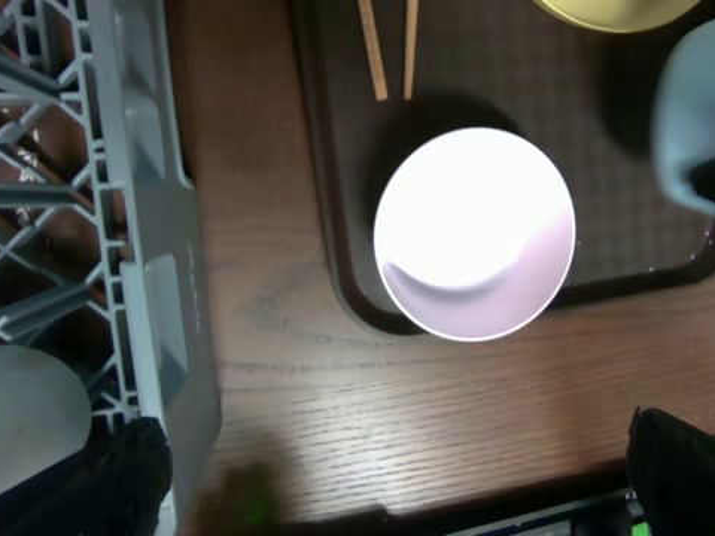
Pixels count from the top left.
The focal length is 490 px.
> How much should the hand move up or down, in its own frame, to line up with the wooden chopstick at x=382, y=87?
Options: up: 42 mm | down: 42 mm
up: 42 mm
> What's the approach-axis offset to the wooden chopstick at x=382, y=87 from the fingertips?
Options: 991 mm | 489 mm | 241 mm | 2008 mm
241 mm
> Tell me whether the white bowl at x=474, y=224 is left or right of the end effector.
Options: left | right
right
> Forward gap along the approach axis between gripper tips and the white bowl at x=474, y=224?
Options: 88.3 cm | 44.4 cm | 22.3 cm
22.3 cm
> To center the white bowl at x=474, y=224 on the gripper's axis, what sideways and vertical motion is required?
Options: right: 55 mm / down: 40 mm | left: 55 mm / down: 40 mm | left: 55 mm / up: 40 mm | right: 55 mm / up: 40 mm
right: 55 mm / down: 40 mm
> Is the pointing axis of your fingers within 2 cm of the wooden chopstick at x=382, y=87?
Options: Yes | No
No
